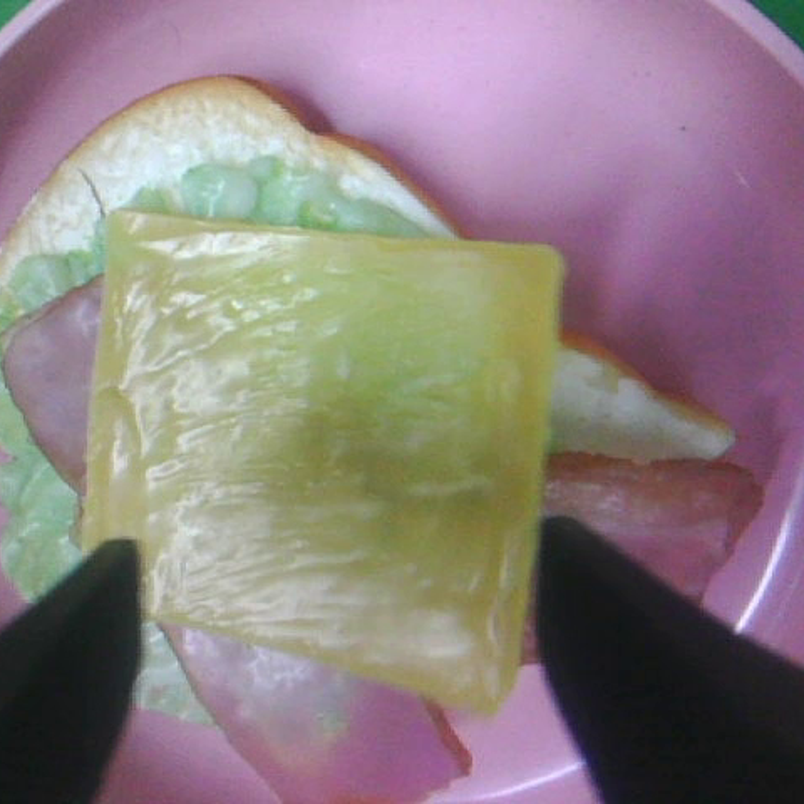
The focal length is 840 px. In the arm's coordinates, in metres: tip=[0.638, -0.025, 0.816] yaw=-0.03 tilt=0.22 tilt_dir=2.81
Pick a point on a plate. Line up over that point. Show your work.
Plate: at (664, 141)
Spot straight below the gripper: (352, 507)
Error right in the image ≈ 0.052 m
Error up in the image ≈ 0.061 m
Image right, in the arm's axes = (cos(yaw), sin(yaw)) = (cos(-0.03), sin(-0.03)) = (1.000, -0.030)
Image up, in the arm's axes = (-sin(yaw), cos(yaw)) = (0.030, 1.000)
Move = error right · image right + error up · image up = 0.052 · (1.000, -0.030) + 0.061 · (0.030, 1.000) = (0.054, 0.059) m
Target = tip + move = (0.638, -0.025) + (0.054, 0.059) = (0.692, 0.034) m
Distance to move = √(0.054² + 0.059²) = 0.080 m
Already lined up (within 0.02 m)? 0.080 ≥ 0.02, so no
